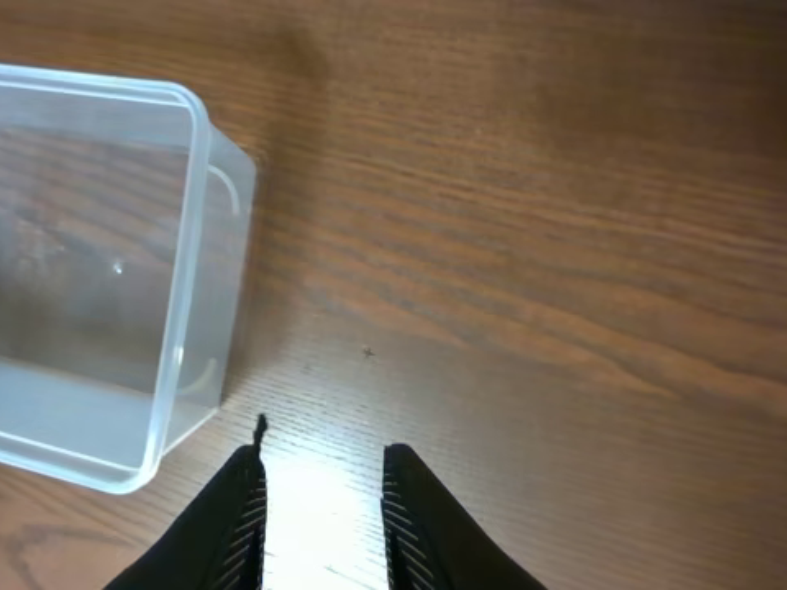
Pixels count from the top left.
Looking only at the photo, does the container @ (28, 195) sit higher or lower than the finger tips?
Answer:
Higher.
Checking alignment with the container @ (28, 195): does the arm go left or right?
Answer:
Left.
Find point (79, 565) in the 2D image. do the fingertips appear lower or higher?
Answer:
Higher.
